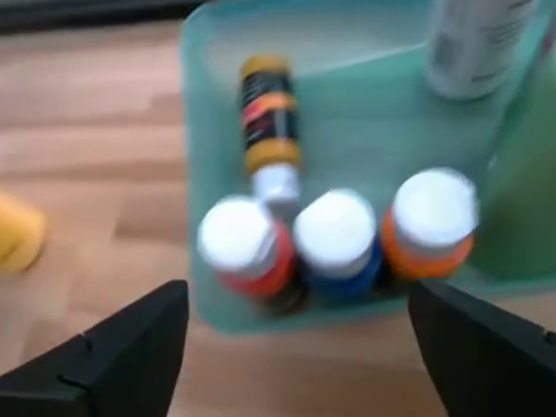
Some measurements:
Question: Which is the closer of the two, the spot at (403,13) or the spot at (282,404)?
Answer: the spot at (282,404)

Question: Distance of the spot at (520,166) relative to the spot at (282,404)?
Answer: 16.1 cm

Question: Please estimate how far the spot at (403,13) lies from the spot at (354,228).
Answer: 18.2 cm

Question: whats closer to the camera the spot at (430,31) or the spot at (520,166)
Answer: the spot at (520,166)

